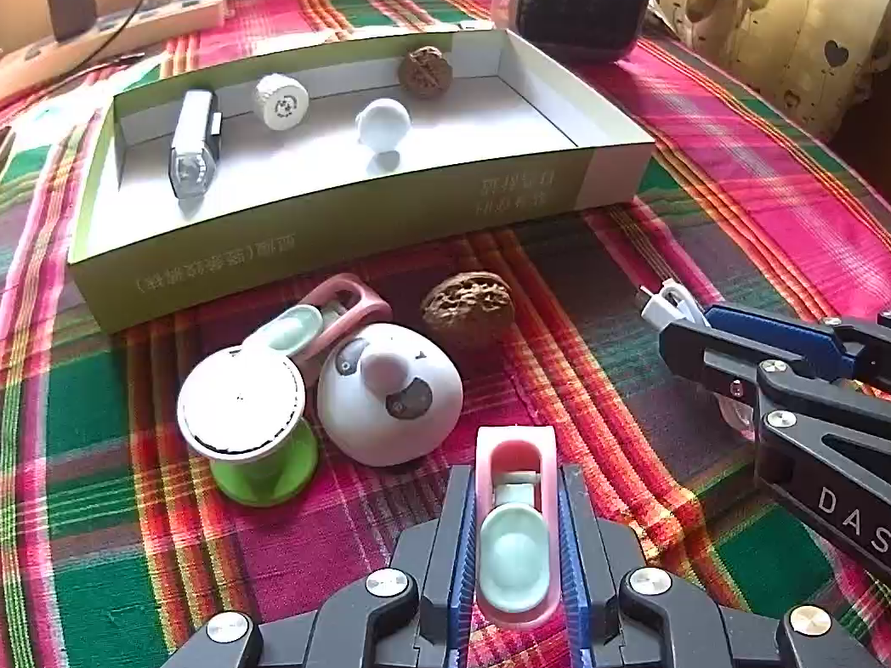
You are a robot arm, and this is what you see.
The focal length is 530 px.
breadth of the white round toy near x=389, y=393: 0.040 m.
the walnut near x=465, y=308 real width: 0.029 m.
line length the white round toy near x=389, y=393 to the plaid cloth near x=111, y=550: 0.099 m.
